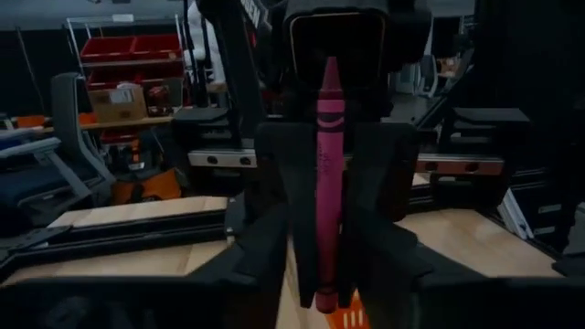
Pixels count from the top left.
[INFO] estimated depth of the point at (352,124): 0.14 meters
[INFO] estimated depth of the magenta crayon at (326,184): 0.10 meters
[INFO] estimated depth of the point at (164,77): 3.62 meters
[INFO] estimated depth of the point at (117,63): 3.49 meters
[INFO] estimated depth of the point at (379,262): 0.08 meters
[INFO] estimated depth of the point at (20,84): 3.34 meters
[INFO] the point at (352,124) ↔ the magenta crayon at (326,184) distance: 0.05 meters
